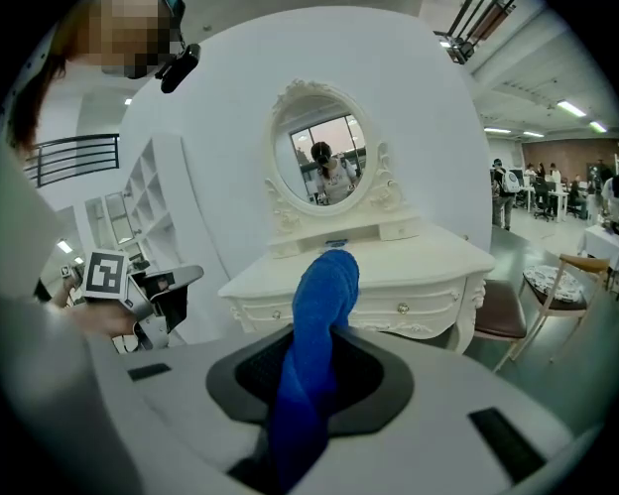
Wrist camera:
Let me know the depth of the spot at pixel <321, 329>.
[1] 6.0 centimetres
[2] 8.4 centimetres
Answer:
2
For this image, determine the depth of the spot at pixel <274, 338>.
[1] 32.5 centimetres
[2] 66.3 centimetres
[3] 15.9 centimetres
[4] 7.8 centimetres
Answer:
4
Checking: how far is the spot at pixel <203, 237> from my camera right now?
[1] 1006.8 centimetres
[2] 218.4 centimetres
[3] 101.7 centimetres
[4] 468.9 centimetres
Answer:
3
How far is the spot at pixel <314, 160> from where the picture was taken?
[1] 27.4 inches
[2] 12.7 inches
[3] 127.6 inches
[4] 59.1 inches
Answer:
1
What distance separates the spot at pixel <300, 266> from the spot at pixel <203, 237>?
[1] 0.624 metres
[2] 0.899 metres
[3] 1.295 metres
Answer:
2
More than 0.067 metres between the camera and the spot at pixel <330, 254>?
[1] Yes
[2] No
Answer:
1
